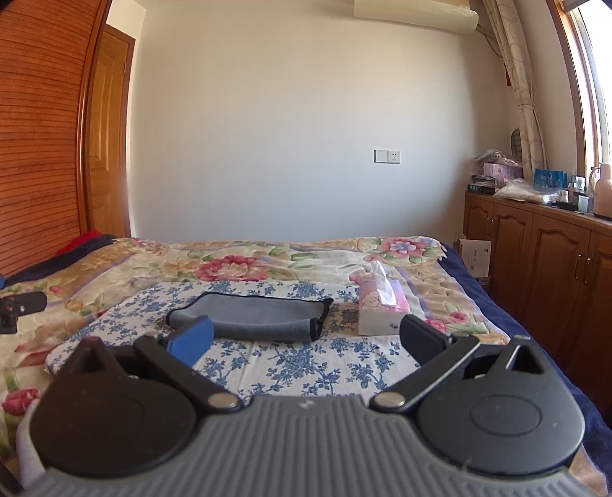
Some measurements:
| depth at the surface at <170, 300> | 0.64 m |
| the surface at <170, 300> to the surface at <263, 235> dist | 1.36 m |
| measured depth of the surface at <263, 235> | 1.98 m |
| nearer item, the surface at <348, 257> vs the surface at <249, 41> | the surface at <348, 257> |
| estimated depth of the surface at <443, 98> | 1.62 m |
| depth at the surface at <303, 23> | 1.54 m |
